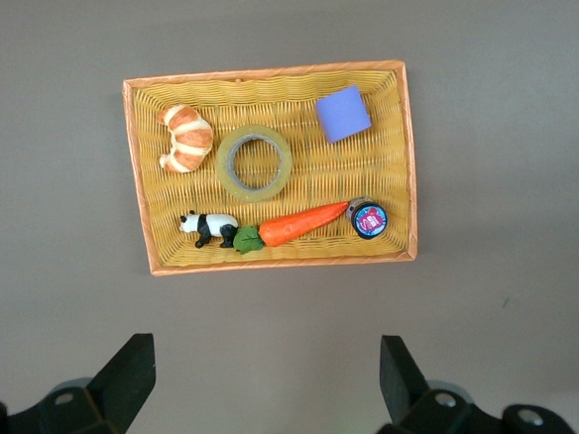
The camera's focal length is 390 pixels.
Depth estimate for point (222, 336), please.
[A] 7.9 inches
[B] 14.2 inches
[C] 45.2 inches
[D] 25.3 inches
[D] 25.3 inches
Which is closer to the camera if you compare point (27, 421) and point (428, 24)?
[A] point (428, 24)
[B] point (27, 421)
[B] point (27, 421)
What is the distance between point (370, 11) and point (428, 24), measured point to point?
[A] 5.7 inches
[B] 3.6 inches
[B] 3.6 inches
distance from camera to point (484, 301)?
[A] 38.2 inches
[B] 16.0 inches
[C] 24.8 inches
[C] 24.8 inches
